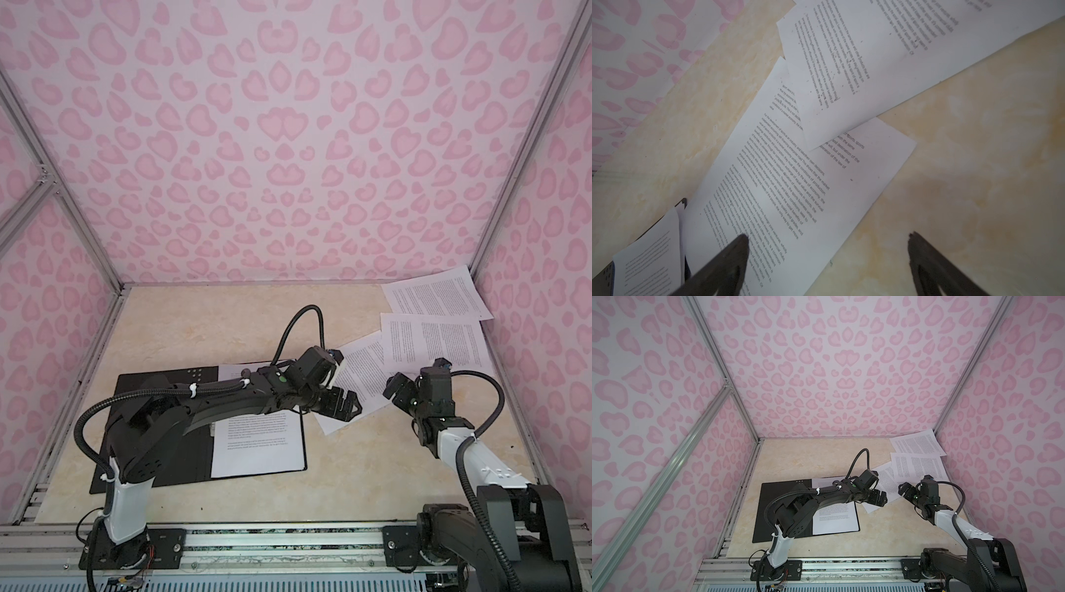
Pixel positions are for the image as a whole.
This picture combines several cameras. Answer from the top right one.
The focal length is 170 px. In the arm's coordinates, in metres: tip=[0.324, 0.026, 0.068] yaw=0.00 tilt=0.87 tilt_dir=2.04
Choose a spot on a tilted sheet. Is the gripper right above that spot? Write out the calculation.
Tilted sheet: pixel (796, 179)
Where the gripper would land: (857, 227)
Offset right in the image ≈ -0.066 m
Offset up in the image ≈ 0.042 m
Image right, in the arm's axes = (cos(yaw), sin(yaw)) = (cos(0.00), sin(0.00)) = (1.000, 0.000)
Image up, in the arm's axes = (-sin(yaw), cos(yaw)) = (0.000, 1.000)
Move = offset right × image right + offset up × image up = -0.066 × (1.000, 0.000) + 0.042 × (0.000, 1.000) = (-0.066, 0.042) m
Target = tip + move = (0.324, 0.026) + (-0.066, 0.042) = (0.258, 0.068) m
Distance to move = √((-0.066)² + 0.042²) = 0.078 m
Lined up (within 0.02 m)? 0.078 ≥ 0.02, so no
